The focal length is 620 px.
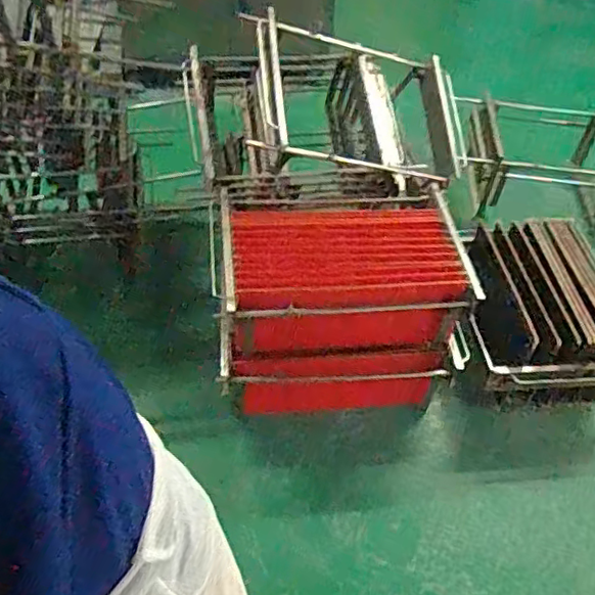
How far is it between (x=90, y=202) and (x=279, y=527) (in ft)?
3.269

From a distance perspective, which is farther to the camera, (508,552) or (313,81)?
(313,81)

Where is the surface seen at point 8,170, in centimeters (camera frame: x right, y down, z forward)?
(-74.8, -33.0, 160.6)

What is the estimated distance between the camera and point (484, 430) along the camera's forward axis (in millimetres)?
1683

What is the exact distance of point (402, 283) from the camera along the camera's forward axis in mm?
1457

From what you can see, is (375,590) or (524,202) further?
(524,202)

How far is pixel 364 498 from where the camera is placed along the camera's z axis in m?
1.540

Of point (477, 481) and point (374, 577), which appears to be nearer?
point (374, 577)

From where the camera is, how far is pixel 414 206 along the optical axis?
65.39 inches

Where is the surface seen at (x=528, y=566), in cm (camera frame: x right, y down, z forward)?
(55.1, 64.4, 148.2)

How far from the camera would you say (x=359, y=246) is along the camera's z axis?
5.054 ft

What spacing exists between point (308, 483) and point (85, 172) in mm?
1038

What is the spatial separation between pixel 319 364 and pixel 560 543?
2.427 ft

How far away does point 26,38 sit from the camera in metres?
1.488

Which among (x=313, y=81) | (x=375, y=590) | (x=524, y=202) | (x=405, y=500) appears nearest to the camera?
(x=375, y=590)

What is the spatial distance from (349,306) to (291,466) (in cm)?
45.9

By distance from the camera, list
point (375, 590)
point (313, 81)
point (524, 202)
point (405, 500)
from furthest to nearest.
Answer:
point (524, 202)
point (313, 81)
point (405, 500)
point (375, 590)

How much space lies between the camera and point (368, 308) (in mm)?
1407

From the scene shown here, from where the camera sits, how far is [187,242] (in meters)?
1.729

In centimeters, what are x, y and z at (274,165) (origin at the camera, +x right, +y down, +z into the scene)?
(-6.3, -36.0, 168.6)

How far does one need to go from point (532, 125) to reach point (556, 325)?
118.9cm

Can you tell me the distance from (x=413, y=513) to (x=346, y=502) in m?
0.168

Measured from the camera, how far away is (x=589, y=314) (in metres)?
1.610
